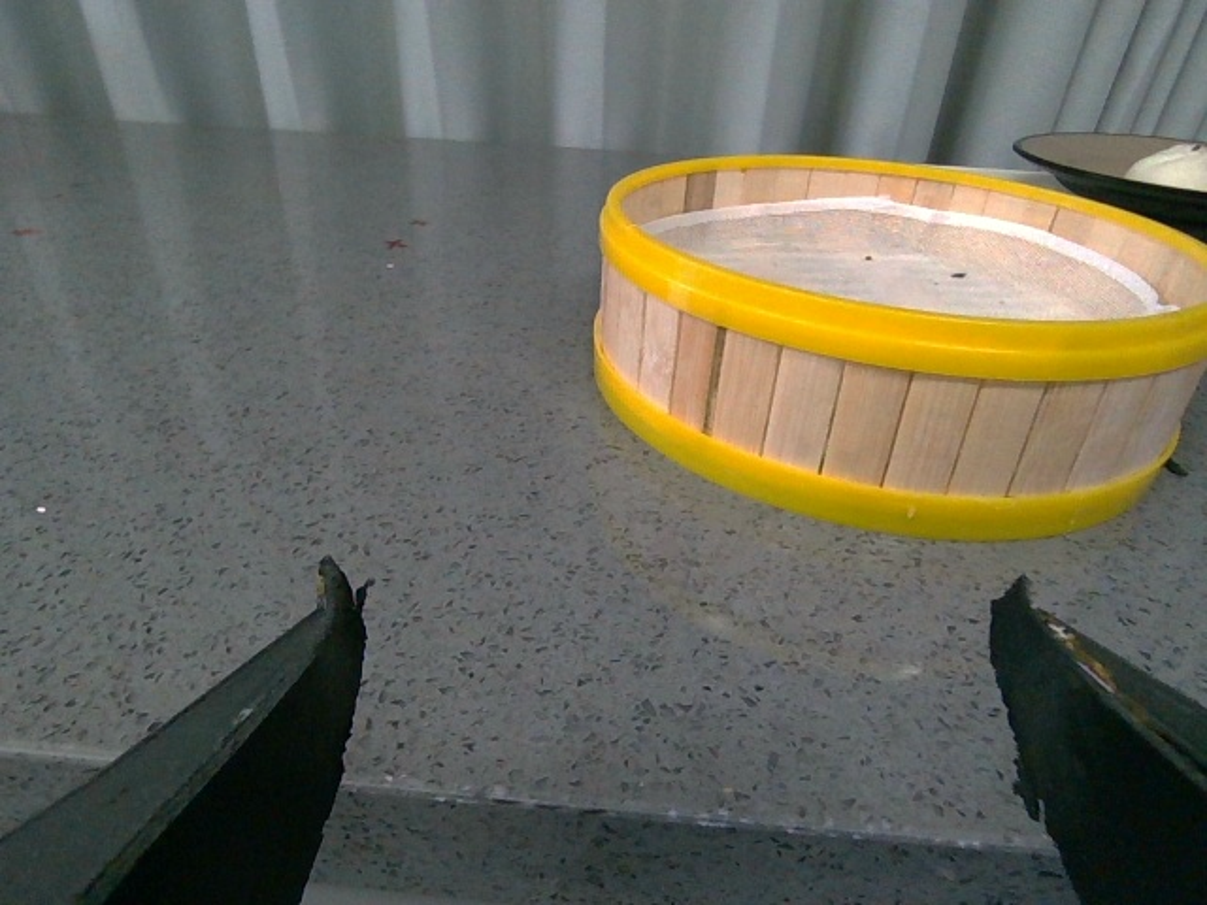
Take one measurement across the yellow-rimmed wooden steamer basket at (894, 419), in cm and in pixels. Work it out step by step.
Real size ≈ 18.4 cm
Edge pixels: (601, 305), (1193, 390)
Apparent size = sqrt((1193 - 601)^2 + (390 - 305)^2) = 598 px
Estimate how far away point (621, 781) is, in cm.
15.0
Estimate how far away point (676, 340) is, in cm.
23.2
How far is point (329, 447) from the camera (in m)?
0.250
